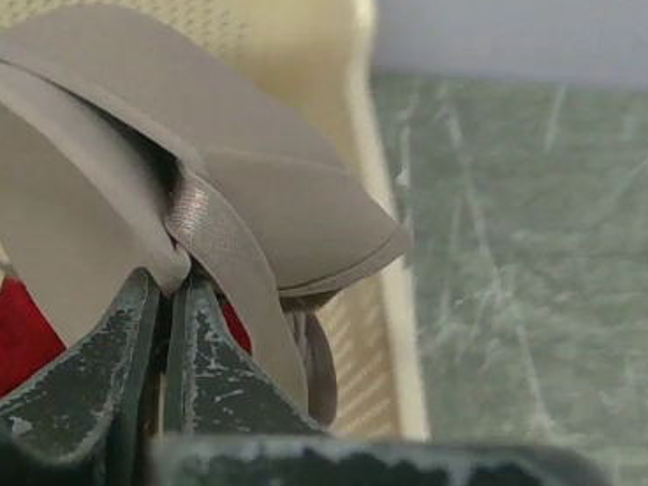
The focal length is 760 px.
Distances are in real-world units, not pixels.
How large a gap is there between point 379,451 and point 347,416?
1.156 feet

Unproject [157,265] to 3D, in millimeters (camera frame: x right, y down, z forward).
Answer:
(-29, 4, 130)

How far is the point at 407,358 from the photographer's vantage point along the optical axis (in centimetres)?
33.0

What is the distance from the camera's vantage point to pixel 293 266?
158 millimetres

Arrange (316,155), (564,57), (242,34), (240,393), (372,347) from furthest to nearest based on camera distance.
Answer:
(564,57)
(242,34)
(372,347)
(316,155)
(240,393)

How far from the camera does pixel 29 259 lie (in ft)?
0.527

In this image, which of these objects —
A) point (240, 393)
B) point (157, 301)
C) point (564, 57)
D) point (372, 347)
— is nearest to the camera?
point (240, 393)

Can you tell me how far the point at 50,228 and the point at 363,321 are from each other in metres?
0.230

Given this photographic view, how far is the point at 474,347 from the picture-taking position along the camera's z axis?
0.510 metres

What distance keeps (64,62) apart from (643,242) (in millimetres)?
495

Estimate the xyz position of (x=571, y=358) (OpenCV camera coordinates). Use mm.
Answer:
(154, 73, 518)

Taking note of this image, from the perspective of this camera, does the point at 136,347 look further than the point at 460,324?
No

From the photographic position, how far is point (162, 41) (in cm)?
16.2

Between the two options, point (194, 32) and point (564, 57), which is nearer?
point (194, 32)

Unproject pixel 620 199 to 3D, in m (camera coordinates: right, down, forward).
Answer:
(0.205, -0.031, 0.569)

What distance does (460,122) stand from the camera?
0.572 m

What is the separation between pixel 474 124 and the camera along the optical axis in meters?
0.573

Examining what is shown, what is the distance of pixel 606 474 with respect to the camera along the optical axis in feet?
1.621

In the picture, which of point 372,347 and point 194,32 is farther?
point 194,32

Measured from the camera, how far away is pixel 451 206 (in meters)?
0.545

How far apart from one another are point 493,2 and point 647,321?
23.2 cm

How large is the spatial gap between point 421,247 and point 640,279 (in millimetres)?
148

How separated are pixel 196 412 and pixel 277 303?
0.068 meters
